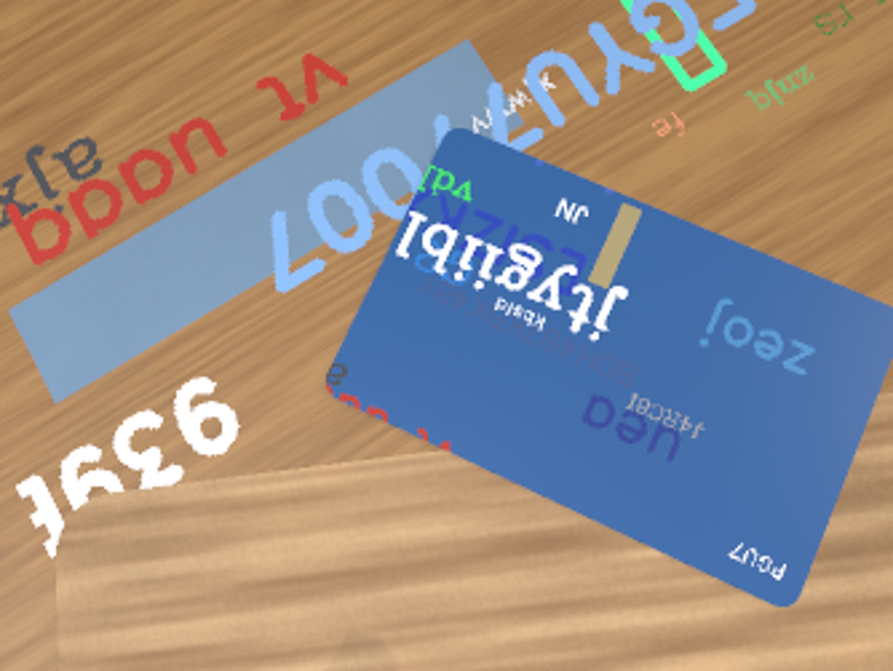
1. Please report the distance between the fingertips and the card. Answer in cm. Answer in a sentence.
The separation between the fingertips and the card measures 9.9 cm.
